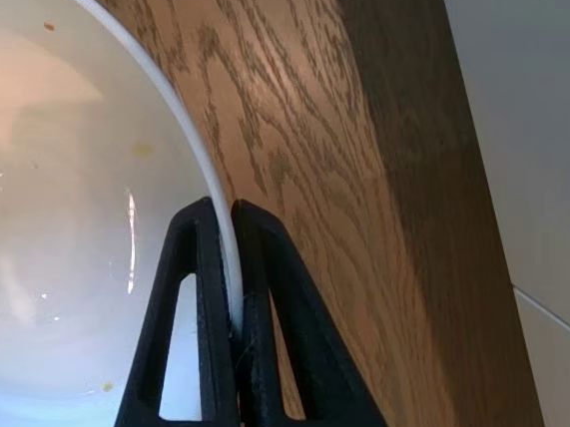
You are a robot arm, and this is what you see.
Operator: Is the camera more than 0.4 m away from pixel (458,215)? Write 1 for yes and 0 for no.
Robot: 1
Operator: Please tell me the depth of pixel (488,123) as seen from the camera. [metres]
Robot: Around 0.511 m
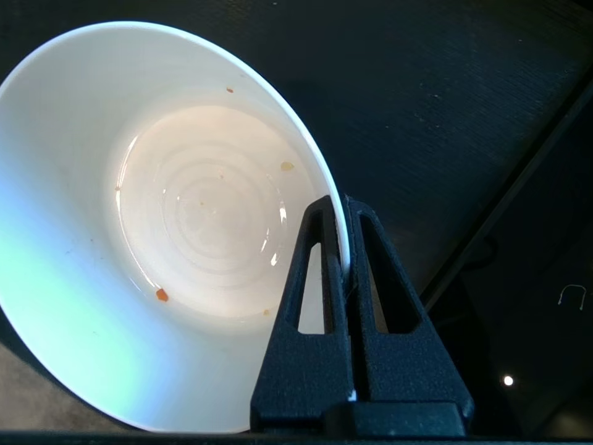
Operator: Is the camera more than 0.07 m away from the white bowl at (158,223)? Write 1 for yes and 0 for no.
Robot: 1
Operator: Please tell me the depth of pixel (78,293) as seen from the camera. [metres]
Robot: Around 0.153 m
